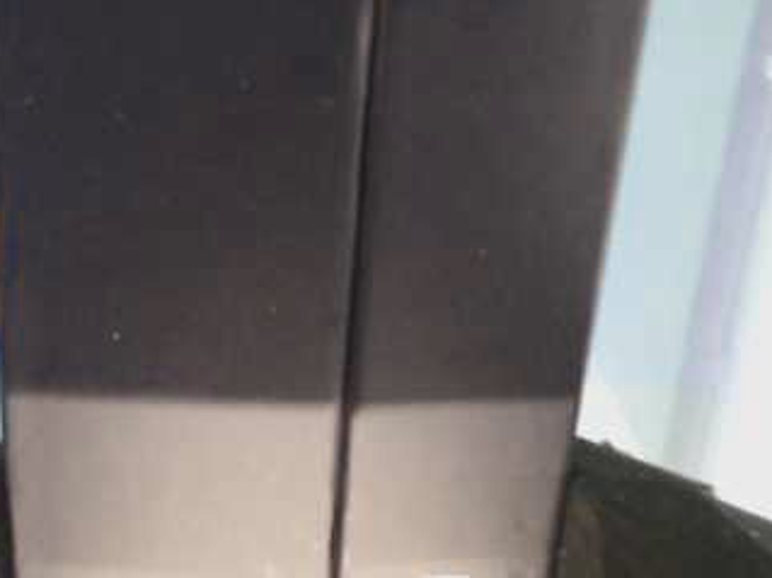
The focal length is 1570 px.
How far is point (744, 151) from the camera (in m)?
0.235
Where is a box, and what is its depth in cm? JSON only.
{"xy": [296, 308], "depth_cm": 13.4}
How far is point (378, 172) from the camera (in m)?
0.127
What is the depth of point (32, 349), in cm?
13.6
